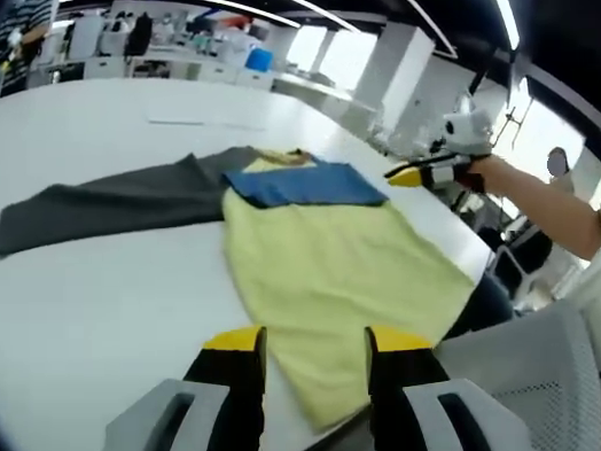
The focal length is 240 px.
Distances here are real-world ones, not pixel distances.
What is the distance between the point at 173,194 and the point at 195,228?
0.200ft

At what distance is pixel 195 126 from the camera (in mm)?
457

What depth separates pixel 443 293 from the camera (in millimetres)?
299

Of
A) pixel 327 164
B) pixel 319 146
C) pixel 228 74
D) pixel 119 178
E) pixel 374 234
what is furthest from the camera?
pixel 228 74

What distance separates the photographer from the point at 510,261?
1.13 m

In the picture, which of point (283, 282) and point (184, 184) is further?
point (184, 184)

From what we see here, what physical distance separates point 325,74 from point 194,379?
5.94 m

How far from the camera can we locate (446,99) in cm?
343.4

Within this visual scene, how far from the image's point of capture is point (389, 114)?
372.8cm

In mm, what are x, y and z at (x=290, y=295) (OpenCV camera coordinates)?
(-9, 64, 218)

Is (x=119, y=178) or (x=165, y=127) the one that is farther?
(x=165, y=127)

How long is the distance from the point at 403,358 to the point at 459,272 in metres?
0.37

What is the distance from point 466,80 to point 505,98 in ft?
2.67

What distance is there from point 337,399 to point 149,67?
5.36 metres

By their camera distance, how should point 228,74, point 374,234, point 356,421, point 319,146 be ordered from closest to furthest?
1. point 356,421
2. point 374,234
3. point 319,146
4. point 228,74

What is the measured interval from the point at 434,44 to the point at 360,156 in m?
4.45

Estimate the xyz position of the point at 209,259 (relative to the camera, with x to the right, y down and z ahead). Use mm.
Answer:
(-87, 32, 219)

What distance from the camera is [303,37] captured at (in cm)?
496.1

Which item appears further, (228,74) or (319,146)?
(228,74)

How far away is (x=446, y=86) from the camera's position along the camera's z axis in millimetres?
3371

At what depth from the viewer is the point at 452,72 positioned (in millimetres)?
3214

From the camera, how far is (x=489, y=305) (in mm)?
643

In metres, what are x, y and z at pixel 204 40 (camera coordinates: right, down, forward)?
(-2.208, -4.096, 3.955)
